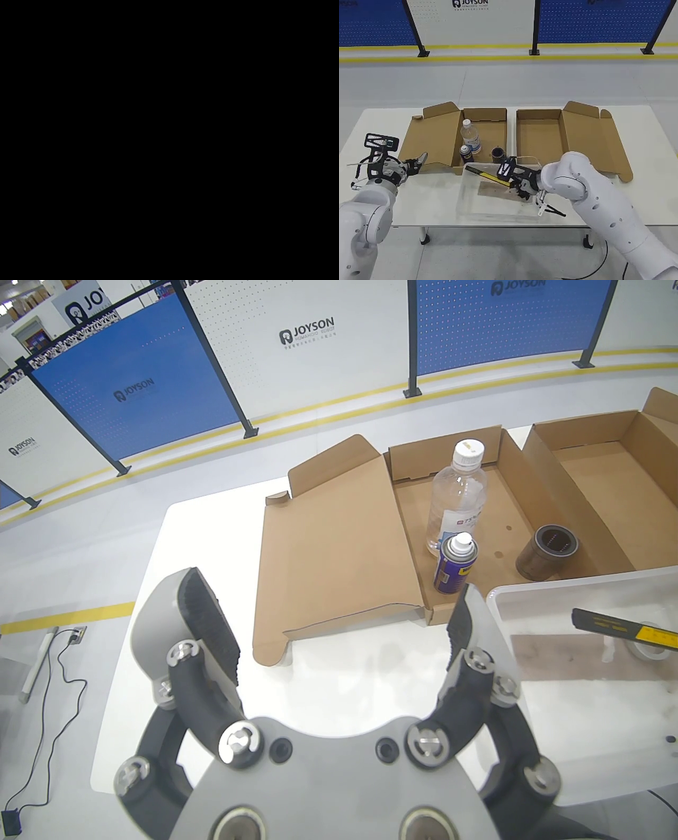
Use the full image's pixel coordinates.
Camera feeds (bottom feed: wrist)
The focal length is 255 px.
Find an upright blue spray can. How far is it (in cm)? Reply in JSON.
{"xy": [455, 564], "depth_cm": 31.0}
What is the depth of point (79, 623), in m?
1.601
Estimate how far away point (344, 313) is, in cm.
166.6
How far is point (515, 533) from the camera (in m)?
0.403
